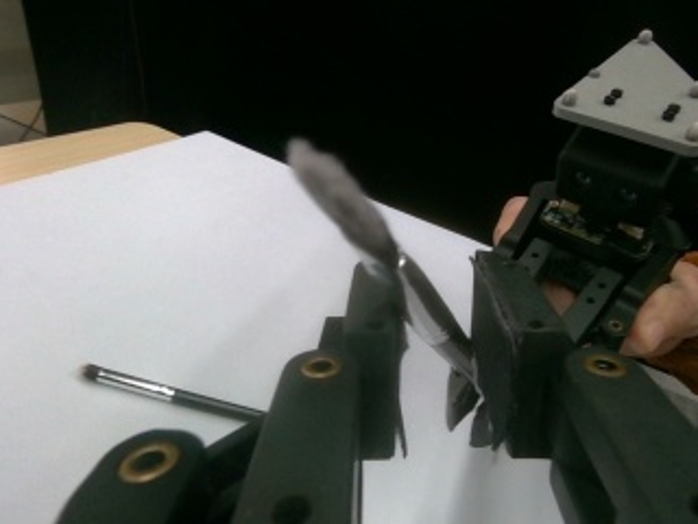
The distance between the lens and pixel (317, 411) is 0.061 m.
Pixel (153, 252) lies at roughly 0.374 m from the camera.
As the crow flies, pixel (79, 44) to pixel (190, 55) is 0.260 m.
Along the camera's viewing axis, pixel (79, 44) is 1.209 m out.
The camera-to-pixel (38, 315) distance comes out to 0.299 m.
